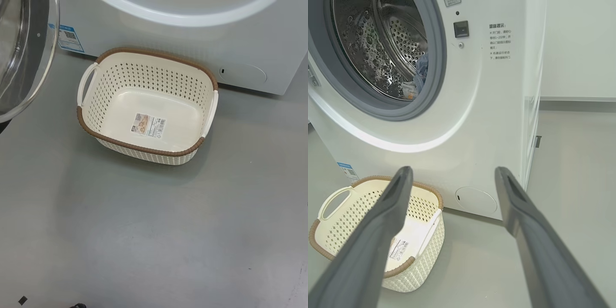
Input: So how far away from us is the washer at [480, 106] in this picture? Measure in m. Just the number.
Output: 0.362
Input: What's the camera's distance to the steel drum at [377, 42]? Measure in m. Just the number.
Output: 0.700
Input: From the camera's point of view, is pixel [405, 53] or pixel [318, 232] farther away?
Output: pixel [405, 53]
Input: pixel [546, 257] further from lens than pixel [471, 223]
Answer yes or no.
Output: No
